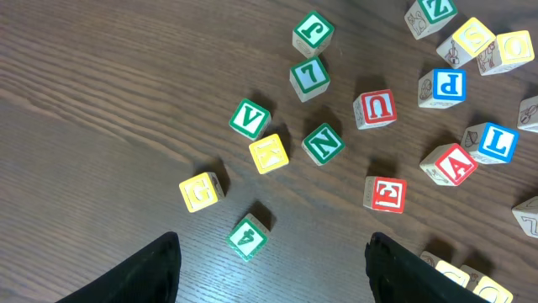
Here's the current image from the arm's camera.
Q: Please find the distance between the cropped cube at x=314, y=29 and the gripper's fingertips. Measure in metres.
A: 0.233 m
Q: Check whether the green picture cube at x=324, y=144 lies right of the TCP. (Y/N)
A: Y
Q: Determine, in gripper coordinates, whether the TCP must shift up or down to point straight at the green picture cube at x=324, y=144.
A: down
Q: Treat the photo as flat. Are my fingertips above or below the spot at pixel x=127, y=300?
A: above
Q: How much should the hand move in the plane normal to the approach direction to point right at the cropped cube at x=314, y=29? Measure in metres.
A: 0.043 m right; 0.062 m up
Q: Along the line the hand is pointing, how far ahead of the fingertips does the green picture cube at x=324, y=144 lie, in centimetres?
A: 16.1 cm
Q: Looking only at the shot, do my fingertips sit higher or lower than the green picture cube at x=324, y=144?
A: lower
